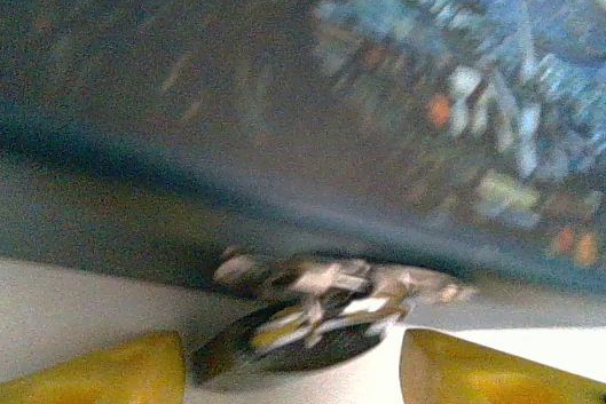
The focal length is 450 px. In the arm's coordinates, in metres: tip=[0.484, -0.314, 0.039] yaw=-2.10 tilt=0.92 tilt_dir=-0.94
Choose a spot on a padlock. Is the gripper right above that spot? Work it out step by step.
Padlock: at (313, 315)
Going straight down, the gripper lands at: (292, 353)
Gap right in the image ≈ -0.009 m (measured parallel to the ground, though from here the point appears right of the landing spot)
Gap up in the image ≈ 0.005 m
Image right, in the arm's axes = (cos(yaw), sin(yaw)) = (cos(-2.10), sin(-2.10)) = (-0.505, -0.863)
Image up, in the arm's axes = (-sin(yaw), cos(yaw)) = (0.863, -0.505)
Move = gap right × image right + gap up × image up = -0.009 × (-0.505, -0.863) + 0.005 × (0.863, -0.505) = (0.009, 0.005) m
New position = tip + move = (0.484, -0.314) + (0.009, 0.005) = (0.493, -0.309) m
Distance to move = √(0.009² + 0.005²) = 0.010 m
Lined up (within 0.02 m)? 0.010 < 0.02, so yes
